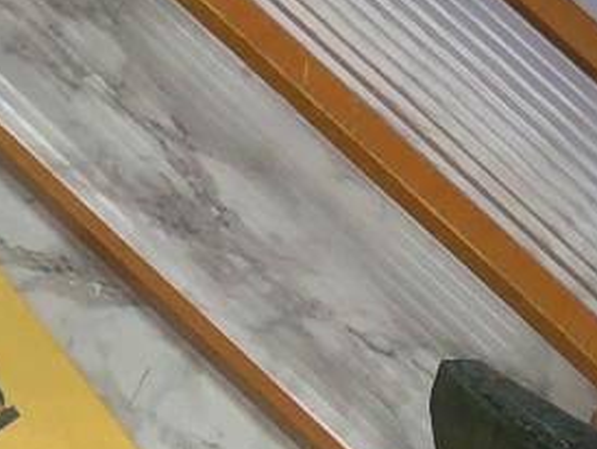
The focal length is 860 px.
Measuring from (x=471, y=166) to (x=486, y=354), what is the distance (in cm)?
12.1

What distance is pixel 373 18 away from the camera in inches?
21.95

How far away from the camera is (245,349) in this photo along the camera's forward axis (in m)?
0.437

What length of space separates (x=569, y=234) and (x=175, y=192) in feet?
0.806

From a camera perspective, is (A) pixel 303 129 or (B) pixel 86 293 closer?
(B) pixel 86 293

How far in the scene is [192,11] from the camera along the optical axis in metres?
0.323

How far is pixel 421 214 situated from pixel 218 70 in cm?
22.6

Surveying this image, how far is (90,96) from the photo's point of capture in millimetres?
468

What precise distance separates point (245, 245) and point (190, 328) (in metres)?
0.071

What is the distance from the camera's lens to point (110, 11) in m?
0.497

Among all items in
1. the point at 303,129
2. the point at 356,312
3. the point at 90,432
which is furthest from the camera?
the point at 303,129

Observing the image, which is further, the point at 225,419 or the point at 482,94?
the point at 482,94

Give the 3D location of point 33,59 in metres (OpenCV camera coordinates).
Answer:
(-0.145, -0.090, 0.465)

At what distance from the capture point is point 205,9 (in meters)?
0.318

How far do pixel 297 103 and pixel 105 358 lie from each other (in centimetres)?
16.8

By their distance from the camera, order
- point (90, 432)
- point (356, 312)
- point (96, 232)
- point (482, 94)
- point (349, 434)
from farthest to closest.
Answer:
point (482, 94) > point (356, 312) > point (349, 434) > point (96, 232) > point (90, 432)

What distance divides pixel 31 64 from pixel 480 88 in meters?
0.277

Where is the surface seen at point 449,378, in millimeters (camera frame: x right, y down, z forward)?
(24, 25, 141)

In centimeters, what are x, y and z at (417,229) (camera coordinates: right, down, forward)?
(6.8, 0.4, 50.8)

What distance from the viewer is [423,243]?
1.663ft

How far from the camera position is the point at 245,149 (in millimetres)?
490

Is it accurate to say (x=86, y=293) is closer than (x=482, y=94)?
Yes

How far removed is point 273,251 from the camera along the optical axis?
468 millimetres
